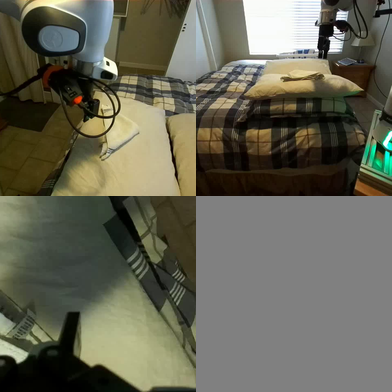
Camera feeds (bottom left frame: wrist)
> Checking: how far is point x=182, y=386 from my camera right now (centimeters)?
It's roughly 38.9 cm from the lens.
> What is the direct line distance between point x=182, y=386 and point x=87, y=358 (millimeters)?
Estimated: 140 mm.
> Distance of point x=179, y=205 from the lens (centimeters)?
Around 125.9 cm.
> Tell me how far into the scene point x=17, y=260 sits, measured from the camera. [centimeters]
It's about 29.2 cm away.
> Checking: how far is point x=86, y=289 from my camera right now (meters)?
Close to 0.315 m.
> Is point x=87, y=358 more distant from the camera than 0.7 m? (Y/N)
N
